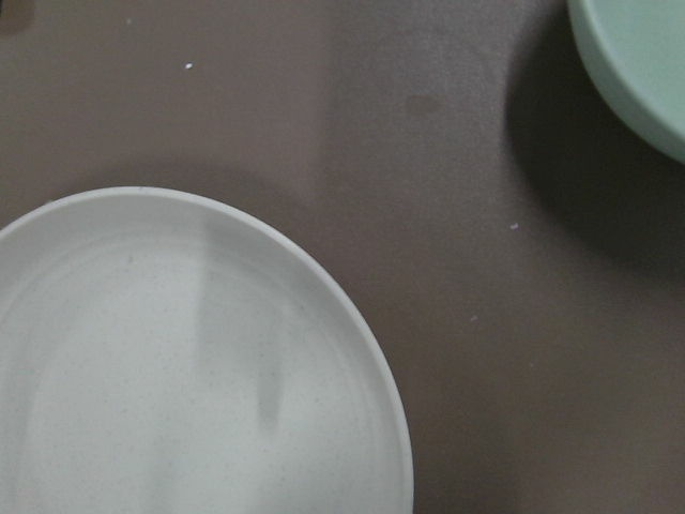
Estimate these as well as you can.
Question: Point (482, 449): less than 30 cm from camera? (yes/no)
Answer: Yes

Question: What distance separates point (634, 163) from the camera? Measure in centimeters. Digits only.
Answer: 18.0

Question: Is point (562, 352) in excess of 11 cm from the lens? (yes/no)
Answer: Yes

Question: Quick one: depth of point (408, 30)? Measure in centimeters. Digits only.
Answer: 19.5

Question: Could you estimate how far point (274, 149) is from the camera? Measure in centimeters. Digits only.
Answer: 20.2

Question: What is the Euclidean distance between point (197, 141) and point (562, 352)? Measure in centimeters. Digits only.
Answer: 16.7

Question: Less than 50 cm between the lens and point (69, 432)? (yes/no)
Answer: Yes

